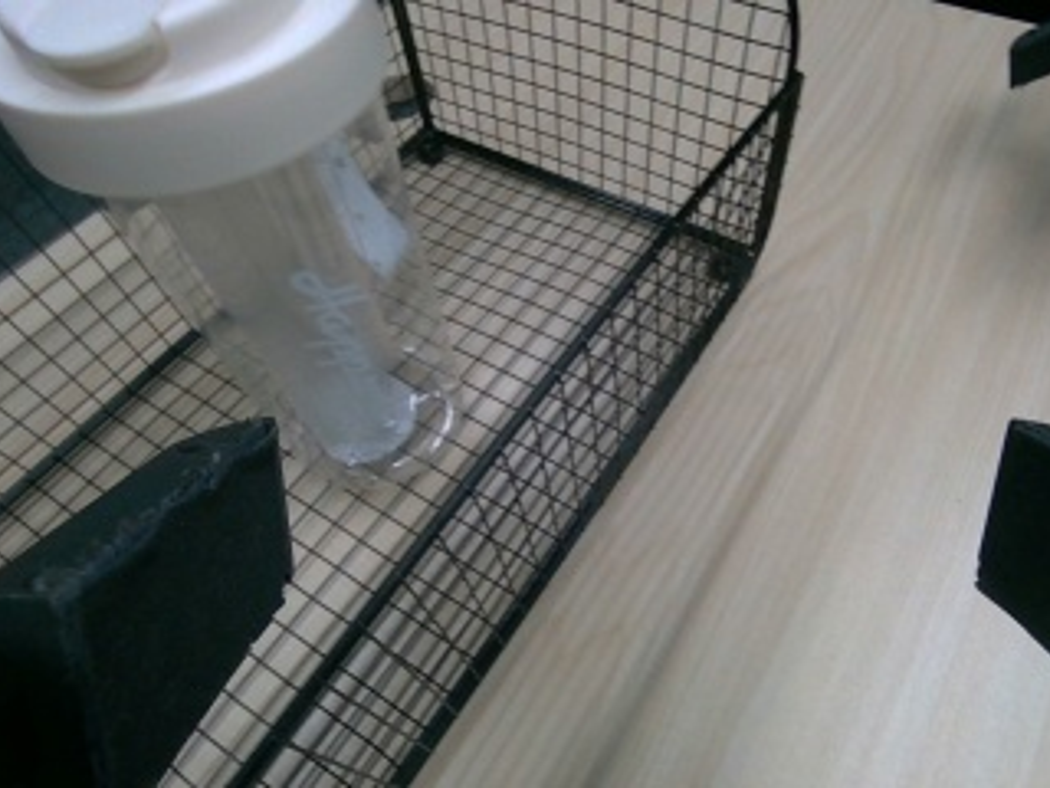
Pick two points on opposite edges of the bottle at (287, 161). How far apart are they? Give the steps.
Actual span ≈ 7.5 cm
Opposite edges: (159, 279), (382, 76)
Span in the image = √((382 − 159)² + (279 − 76)²) = 302 px
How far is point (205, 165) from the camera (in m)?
0.143
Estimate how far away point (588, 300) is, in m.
0.337
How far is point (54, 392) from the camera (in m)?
0.326
